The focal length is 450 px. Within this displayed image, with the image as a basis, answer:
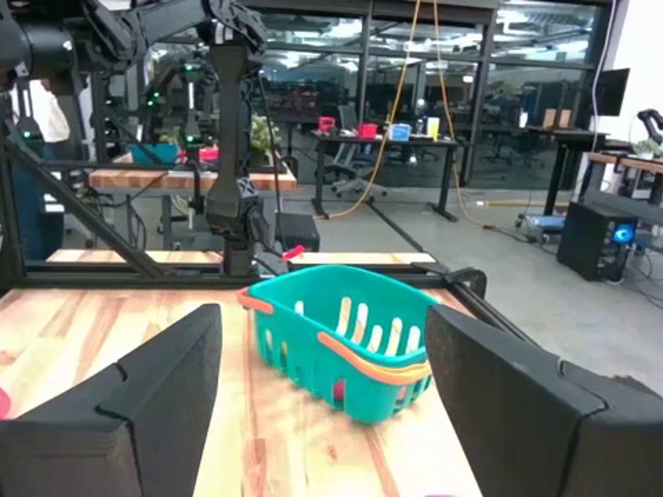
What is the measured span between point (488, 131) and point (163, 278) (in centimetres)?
494.9

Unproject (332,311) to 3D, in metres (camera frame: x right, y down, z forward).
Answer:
(0.000, 0.088, 0.633)

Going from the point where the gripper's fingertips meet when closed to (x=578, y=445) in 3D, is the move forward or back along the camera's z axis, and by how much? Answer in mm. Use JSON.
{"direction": "back", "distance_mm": 47}

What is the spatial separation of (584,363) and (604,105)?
2381mm

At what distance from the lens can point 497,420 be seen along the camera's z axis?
8.1 centimetres

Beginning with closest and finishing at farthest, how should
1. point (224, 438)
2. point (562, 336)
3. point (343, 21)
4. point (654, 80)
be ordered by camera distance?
point (224, 438)
point (562, 336)
point (654, 80)
point (343, 21)

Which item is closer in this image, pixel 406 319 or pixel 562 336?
pixel 406 319

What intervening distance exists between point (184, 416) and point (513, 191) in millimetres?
5724

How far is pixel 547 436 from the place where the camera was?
0.069 m

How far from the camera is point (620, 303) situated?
310.3cm

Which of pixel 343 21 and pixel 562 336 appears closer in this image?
pixel 562 336

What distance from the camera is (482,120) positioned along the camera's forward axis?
16.364ft

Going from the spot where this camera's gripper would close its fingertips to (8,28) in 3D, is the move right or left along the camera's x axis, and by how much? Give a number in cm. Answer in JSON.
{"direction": "left", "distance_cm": 21.9}

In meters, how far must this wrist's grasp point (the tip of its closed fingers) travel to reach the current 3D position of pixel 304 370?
0.404

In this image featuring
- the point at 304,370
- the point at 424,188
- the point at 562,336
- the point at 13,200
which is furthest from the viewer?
the point at 424,188

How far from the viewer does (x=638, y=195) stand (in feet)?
12.179

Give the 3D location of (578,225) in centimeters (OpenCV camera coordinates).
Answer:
(187.2, -17.5, 355.0)

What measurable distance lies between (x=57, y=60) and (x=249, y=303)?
1.031 feet

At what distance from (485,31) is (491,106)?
767 mm

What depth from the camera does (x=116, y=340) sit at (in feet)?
1.843

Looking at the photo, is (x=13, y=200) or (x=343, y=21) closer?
(x=13, y=200)

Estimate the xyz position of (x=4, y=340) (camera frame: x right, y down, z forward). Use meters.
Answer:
(-0.414, 0.117, 0.533)

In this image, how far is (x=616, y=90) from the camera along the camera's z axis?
11.894ft

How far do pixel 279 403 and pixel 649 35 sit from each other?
4.930 metres

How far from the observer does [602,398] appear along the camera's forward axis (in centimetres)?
6.6

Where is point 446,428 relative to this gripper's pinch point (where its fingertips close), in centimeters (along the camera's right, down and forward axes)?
(11.5, 16.6, 35.8)

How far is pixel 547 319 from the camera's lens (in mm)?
2754
